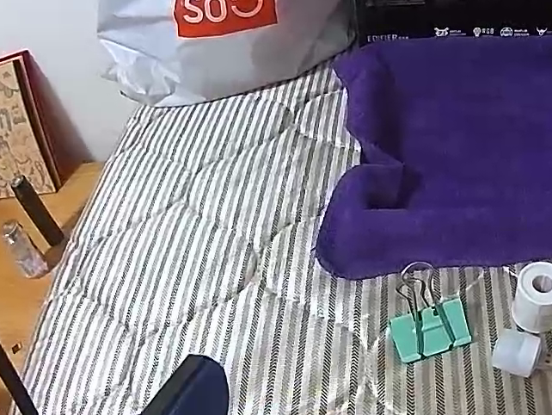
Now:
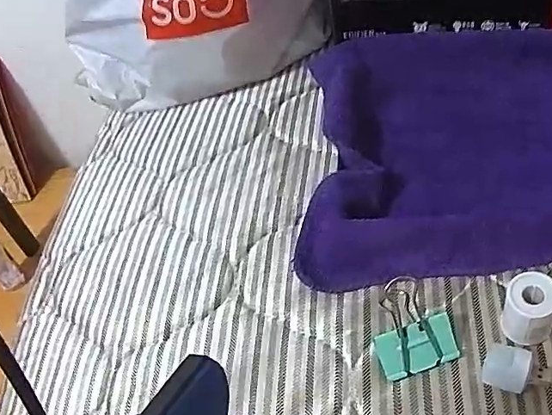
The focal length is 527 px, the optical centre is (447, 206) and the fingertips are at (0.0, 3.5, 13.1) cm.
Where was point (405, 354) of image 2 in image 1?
[419, 337]
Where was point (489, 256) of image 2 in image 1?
[503, 248]
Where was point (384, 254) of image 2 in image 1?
[402, 244]
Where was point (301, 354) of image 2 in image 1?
[319, 335]
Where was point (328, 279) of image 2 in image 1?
[348, 266]
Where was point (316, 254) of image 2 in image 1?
[337, 243]
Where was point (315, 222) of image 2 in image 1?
[337, 213]
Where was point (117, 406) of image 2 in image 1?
[139, 382]
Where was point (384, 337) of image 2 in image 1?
[400, 320]
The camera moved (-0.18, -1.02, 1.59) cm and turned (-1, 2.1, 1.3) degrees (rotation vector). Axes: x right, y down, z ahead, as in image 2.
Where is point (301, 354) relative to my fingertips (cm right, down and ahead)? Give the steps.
Same point in image 1: (319, 335)
Lens distortion: too large to triangulate
Estimated depth ≈ 27.6 cm
Right of the camera ≈ -8.1 cm
Down from the camera ≈ 8.2 cm
Offset = (right, down, depth) - fingertips = (-8.1, 8.2, 27.6) - (0.0, 3.5, 13.1) = (-8.1, 4.7, 14.5) cm
Between the fingers? no
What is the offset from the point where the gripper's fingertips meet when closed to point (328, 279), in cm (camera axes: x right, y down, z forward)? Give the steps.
Same point in image 1: (348, 266)
Lens distortion: too large to triangulate
Estimated depth ≈ 30.0 cm
Right of the camera = (x - centre x) × depth / focal length = (328 - 447) × 30.0 / 527 = -6.8 cm
Down from the camera = (y - centre y) × depth / focal length = (279 - 206) × 30.0 / 527 = 4.2 cm
Offset = (right, down, depth) - fingertips = (-6.8, 4.2, 30.0) - (0.0, 3.5, 13.1) = (-6.8, 0.7, 16.9) cm
Between the fingers? no
